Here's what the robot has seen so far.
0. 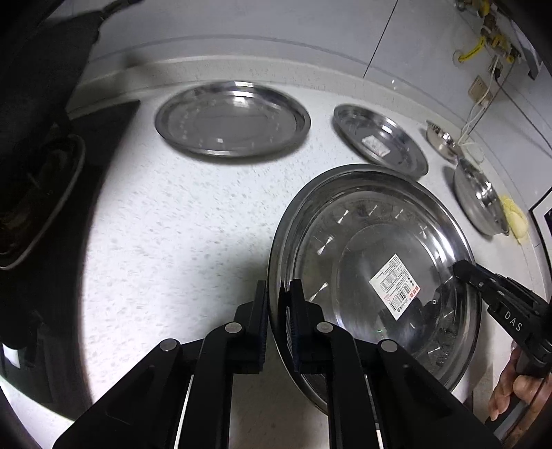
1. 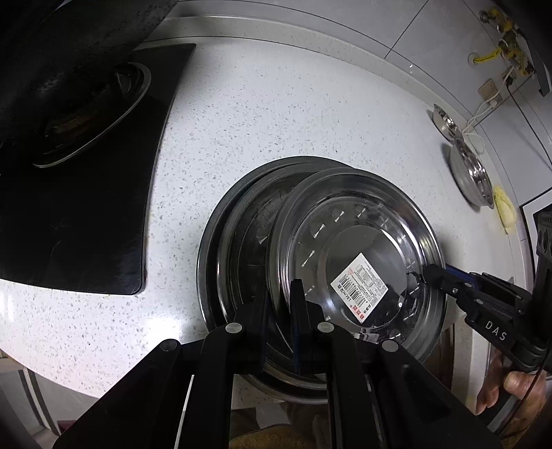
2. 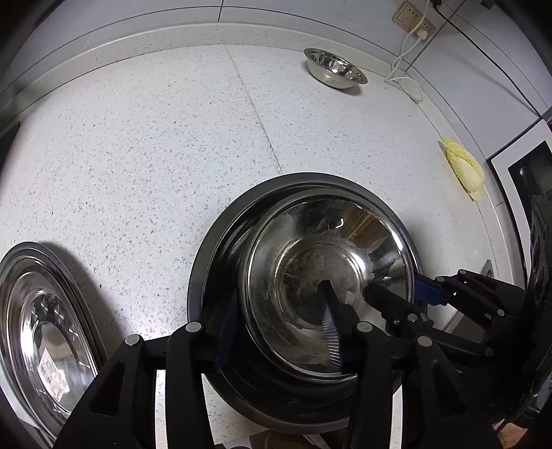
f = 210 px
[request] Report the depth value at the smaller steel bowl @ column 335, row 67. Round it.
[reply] I'd estimate 0.31 metres.
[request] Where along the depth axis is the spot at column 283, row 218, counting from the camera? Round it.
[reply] Somewhere near 0.13 metres.
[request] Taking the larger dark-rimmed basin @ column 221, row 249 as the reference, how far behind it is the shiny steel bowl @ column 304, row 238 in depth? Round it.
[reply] The shiny steel bowl @ column 304, row 238 is farther by 0.02 metres.
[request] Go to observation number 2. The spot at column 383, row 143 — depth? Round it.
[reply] Roughly 0.29 metres from the viewpoint.
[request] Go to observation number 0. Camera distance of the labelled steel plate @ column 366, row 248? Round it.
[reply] That's 0.16 metres.
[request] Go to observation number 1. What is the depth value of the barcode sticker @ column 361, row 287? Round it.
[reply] 0.14 metres, roughly.
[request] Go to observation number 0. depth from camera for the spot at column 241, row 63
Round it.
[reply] About 0.28 metres from the camera.
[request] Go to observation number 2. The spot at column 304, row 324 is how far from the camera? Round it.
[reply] Depth: 0.14 metres.
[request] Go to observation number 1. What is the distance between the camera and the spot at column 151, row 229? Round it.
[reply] 0.14 metres from the camera.
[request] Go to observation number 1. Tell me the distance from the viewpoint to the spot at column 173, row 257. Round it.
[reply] About 0.14 metres from the camera.
